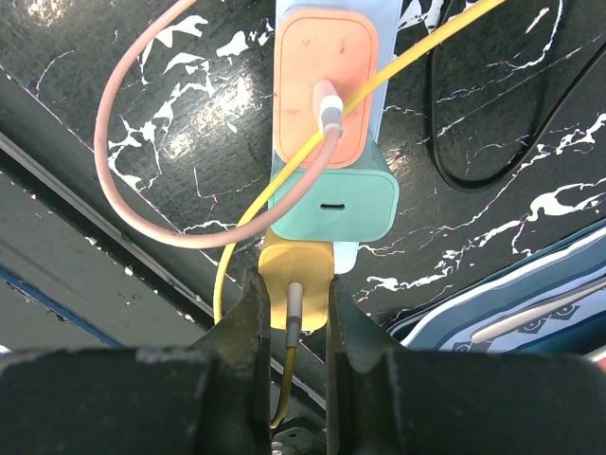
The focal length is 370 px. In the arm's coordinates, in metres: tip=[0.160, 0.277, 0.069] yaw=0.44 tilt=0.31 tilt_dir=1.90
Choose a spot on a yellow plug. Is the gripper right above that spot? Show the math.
Yellow plug: pixel (287, 261)
Where the gripper would land: (302, 279)
Gap right in the image ≈ -0.005 m
Gap up in the image ≈ 0.017 m
Image right, in the arm's axes = (cos(yaw), sin(yaw)) = (cos(0.44), sin(0.44)) = (0.905, 0.426)
Image up, in the arm's axes = (-sin(yaw), cos(yaw)) = (-0.426, 0.905)
Move = gap right × image right + gap up × image up = -0.005 × (0.905, 0.426) + 0.017 × (-0.426, 0.905) = (-0.012, 0.013) m
Goal = tip + move = (0.160, 0.277) + (-0.012, 0.013) = (0.148, 0.290) m
Distance to move = √((-0.012)² + 0.013²) = 0.018 m
Lined up (within 0.02 m)? 0.018 < 0.02, so yes
